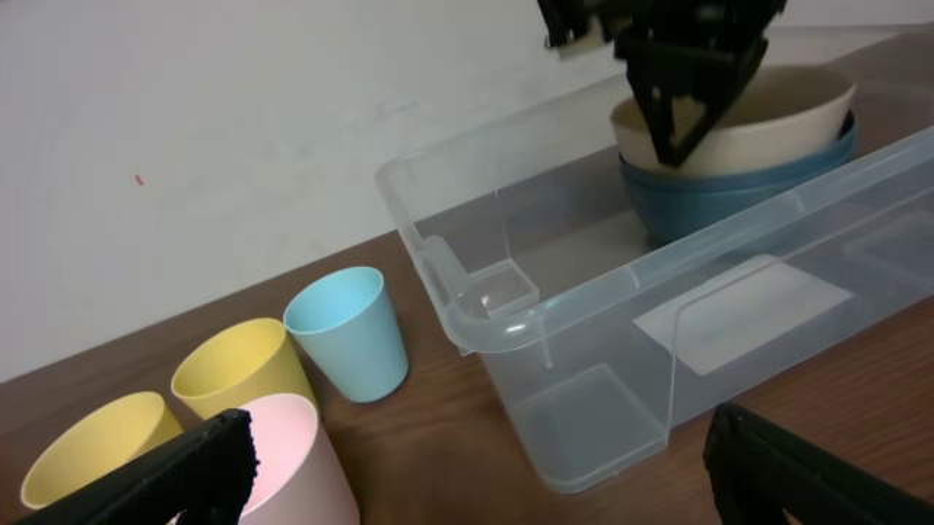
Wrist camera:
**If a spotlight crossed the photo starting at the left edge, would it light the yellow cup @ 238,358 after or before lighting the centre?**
Before.

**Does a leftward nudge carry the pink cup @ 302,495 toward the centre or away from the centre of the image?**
Away from the centre.

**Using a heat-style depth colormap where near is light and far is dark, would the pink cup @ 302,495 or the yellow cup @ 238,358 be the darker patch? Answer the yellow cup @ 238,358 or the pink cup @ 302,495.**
The yellow cup.

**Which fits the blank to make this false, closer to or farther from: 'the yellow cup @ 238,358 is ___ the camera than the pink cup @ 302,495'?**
Closer to.

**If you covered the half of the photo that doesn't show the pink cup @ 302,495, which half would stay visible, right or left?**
Left.

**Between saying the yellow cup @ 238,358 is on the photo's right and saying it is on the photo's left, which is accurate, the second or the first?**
The second.

